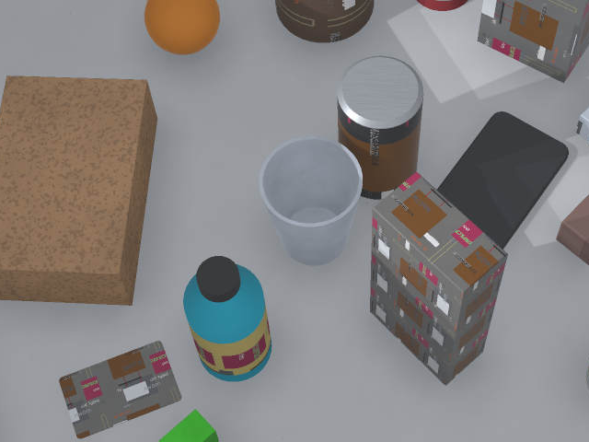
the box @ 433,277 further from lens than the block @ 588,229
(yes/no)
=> No.
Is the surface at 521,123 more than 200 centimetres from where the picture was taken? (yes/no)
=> No.
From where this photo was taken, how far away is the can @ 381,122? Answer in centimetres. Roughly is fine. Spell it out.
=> Ninety-two centimetres.
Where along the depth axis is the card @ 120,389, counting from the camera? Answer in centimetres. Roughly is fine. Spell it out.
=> Ninety-six centimetres.
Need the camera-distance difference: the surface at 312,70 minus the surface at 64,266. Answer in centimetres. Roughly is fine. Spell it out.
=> Fifteen centimetres.
